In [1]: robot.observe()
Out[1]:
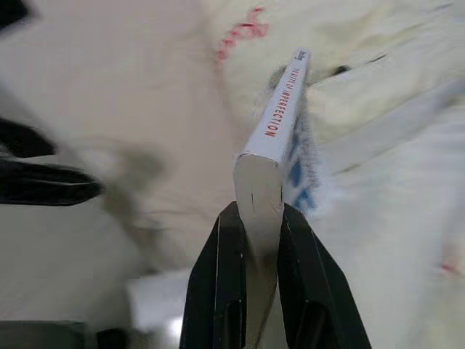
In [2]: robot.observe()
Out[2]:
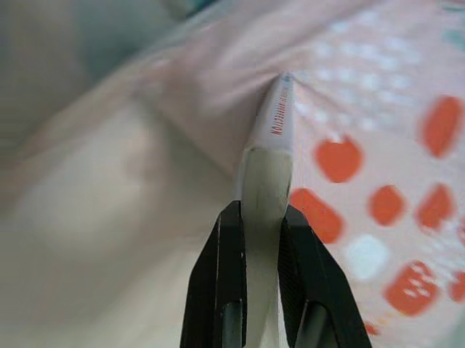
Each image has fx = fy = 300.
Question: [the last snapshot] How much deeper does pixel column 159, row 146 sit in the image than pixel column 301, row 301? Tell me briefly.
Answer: Just about 177 mm.

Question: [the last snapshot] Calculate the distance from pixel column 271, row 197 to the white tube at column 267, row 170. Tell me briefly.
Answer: They're about 9 mm apart.

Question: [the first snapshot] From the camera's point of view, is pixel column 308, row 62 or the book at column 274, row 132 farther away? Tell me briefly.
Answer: The farther one is pixel column 308, row 62.

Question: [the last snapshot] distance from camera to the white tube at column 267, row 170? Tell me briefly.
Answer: I'd say 86 mm.

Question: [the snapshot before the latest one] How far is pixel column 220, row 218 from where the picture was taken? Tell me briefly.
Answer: About 88 mm.

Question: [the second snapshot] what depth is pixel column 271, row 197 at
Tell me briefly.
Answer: Roughly 88 mm from the viewpoint.

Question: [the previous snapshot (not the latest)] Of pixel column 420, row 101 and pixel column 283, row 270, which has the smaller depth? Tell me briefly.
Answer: Pixel column 283, row 270 is in front.

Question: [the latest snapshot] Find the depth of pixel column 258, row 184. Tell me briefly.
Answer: Its depth is about 87 mm.

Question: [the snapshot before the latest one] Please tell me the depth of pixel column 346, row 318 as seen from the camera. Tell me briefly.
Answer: It's 63 mm away.

